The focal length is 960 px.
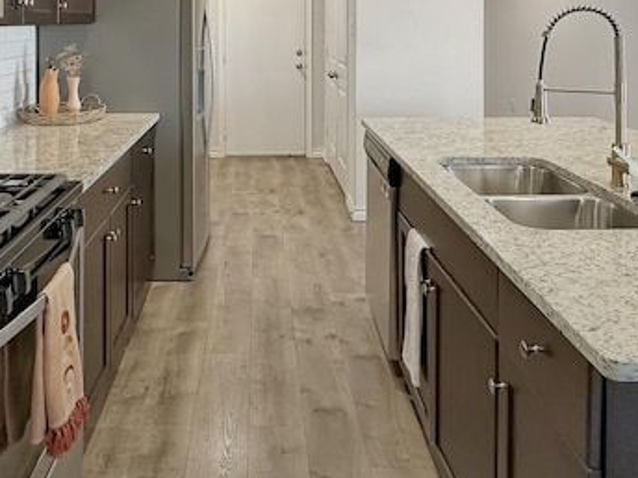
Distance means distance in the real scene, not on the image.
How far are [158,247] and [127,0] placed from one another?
122 cm

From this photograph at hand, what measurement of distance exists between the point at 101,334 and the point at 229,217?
3.45m

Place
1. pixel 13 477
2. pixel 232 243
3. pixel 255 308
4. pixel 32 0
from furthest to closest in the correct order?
pixel 232 243 → pixel 255 308 → pixel 32 0 → pixel 13 477

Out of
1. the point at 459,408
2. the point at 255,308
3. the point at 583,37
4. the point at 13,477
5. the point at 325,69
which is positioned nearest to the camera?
the point at 13,477

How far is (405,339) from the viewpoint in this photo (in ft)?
9.99

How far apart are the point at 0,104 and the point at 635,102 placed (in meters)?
4.45

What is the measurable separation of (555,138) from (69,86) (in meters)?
2.13

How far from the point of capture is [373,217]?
3.80m

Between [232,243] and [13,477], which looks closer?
[13,477]

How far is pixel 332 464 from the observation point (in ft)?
9.43

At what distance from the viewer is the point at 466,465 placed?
2236 mm

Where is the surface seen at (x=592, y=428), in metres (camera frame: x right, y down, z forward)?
(0.37, 0.25, 1.35)

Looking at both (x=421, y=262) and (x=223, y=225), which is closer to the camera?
(x=421, y=262)

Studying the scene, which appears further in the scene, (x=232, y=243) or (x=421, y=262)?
(x=232, y=243)

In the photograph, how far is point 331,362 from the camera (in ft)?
12.2

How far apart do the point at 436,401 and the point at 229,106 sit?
722 centimetres

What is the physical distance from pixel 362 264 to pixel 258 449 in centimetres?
238

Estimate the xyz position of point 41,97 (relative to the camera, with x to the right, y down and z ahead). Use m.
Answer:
(-1.21, -0.62, 4.13)

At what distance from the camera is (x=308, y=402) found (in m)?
3.33

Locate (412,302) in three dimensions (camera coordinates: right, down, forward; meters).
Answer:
(0.26, 0.17, 2.69)

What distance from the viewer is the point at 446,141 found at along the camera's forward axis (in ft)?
11.0

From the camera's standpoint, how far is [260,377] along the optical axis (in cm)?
356

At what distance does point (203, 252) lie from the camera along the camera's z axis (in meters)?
5.27
